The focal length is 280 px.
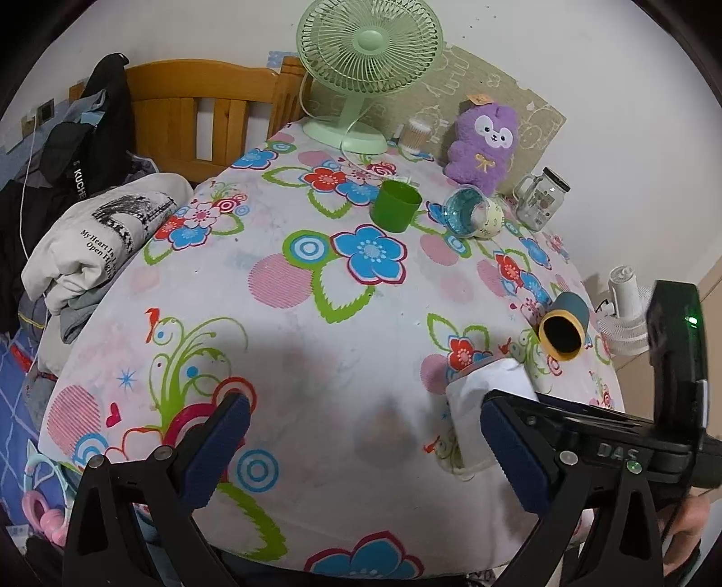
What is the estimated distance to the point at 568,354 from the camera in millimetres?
284

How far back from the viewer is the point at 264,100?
1.505 feet

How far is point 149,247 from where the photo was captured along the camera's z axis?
0.664 feet

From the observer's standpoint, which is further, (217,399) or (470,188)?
(470,188)

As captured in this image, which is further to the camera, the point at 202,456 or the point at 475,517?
the point at 475,517

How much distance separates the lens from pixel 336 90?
1.108ft

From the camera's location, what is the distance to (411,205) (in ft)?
0.96

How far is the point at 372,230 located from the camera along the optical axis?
315 mm

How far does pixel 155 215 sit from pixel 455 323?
49.8cm

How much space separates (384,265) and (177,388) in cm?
22.2

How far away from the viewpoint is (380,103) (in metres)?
0.49

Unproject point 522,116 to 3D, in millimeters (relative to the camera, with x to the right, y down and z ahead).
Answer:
(366, -459, 436)

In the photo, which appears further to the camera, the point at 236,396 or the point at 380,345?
the point at 380,345

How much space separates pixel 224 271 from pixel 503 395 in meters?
0.23

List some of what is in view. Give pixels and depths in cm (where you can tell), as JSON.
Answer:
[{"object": "glass jar", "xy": [539, 198]}, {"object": "green fan", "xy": [368, 67]}, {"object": "purple plush toy", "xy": [483, 140], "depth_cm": 44.2}]

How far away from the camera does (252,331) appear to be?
0.20 m

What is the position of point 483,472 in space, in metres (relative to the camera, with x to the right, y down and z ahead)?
(0.098, 0.128, 0.186)

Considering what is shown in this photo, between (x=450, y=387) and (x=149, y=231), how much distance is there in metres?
0.49
